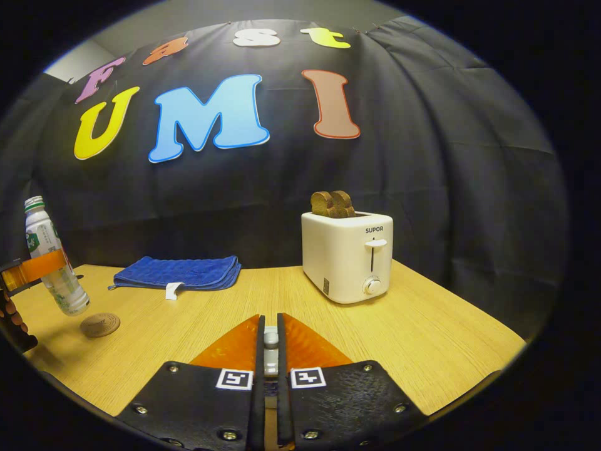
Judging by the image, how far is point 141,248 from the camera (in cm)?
48.2

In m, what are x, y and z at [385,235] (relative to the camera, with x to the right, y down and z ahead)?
(0.143, 0.018, 0.310)

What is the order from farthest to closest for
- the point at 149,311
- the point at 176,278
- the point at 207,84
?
the point at 207,84 → the point at 176,278 → the point at 149,311

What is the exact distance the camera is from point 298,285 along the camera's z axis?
422 mm

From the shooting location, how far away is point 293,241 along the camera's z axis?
21.87 inches

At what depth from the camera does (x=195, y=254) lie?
518 mm

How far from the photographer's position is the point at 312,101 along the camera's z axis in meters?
0.511

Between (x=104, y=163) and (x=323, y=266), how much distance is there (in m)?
0.753

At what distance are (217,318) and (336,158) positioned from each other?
0.539m

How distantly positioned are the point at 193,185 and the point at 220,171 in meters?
0.085

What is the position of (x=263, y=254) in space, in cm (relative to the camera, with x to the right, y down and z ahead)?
(-10.4, 9.2, 54.9)

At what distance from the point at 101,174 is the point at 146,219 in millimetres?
278

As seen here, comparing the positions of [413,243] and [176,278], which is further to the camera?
[413,243]

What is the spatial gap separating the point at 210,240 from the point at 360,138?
1.894ft

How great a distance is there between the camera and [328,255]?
337mm

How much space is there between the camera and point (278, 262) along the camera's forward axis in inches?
22.08

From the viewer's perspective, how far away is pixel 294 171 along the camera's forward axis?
52.7 centimetres

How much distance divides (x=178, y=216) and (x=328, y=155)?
47.2 centimetres

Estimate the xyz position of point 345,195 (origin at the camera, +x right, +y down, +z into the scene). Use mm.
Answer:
(92, -69, 393)

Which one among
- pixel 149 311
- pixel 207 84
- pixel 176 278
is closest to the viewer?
pixel 149 311

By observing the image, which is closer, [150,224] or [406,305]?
[406,305]

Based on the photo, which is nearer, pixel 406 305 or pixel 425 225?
pixel 406 305

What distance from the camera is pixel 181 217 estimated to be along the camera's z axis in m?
0.485
